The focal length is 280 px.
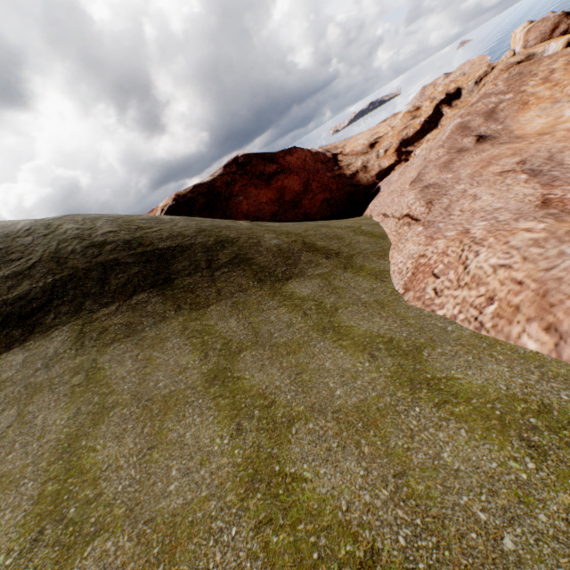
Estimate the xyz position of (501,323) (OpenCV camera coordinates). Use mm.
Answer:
(4441, 793, 5836)

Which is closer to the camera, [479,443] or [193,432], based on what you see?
[479,443]

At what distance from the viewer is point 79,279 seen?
11.4 m

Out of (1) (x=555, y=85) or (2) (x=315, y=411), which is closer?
(2) (x=315, y=411)

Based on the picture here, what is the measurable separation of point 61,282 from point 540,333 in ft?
48.9

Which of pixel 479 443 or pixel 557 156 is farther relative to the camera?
pixel 557 156

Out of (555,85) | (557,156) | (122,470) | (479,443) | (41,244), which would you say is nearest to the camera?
(479,443)

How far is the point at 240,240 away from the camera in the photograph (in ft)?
45.8

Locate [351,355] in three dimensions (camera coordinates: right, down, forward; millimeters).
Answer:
(1525, 1627, 6551)

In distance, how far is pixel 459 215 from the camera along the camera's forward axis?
9969mm

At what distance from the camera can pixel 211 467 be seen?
15.1ft

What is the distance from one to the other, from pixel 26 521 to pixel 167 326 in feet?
18.2

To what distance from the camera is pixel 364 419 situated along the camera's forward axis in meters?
4.71

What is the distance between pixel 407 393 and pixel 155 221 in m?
15.6

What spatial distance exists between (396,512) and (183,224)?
15.3 m

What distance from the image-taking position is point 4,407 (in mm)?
7477

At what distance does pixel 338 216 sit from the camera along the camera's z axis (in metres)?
26.0

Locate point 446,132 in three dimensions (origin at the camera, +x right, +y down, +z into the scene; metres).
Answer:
(11.46, -10.83, 20.20)

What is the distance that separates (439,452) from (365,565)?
1.69 meters

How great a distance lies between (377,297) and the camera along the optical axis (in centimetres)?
900

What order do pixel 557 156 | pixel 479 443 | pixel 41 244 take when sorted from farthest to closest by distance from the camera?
pixel 41 244, pixel 557 156, pixel 479 443

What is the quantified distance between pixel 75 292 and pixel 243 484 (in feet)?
34.5

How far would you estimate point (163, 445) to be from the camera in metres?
5.31
